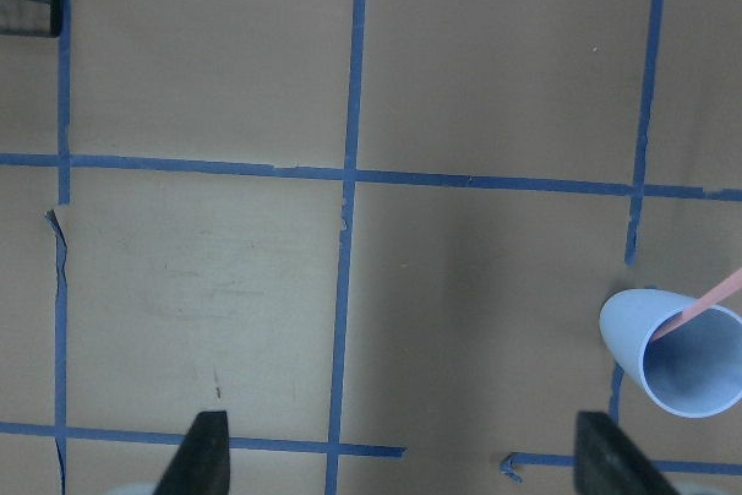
**How long is a straight line from the fingertips to the cup at 688,369, in centimeters?**
37.5 cm

